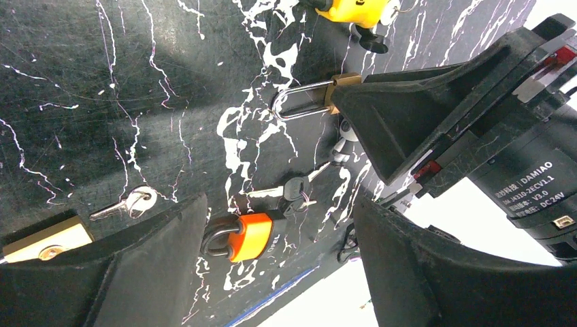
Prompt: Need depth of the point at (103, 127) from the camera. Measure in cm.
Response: around 13.7 centimetres

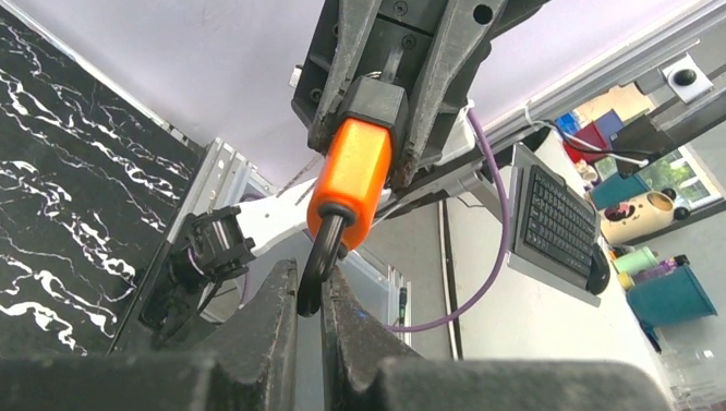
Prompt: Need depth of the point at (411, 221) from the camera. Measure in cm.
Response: around 309.2 centimetres

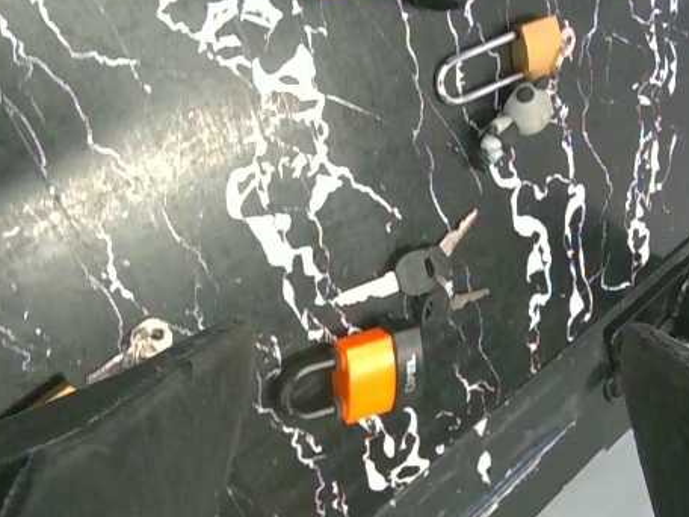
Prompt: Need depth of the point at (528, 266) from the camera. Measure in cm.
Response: around 39.1 centimetres

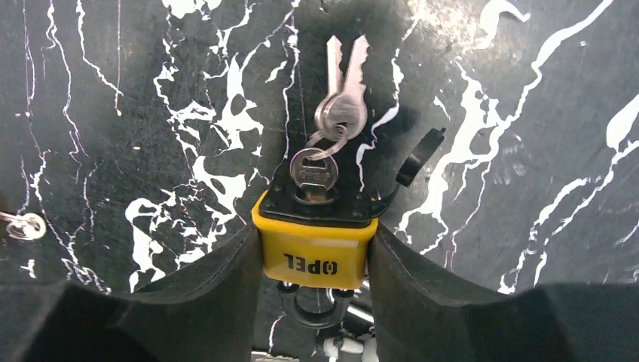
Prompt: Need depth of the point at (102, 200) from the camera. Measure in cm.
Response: around 17.4 centimetres

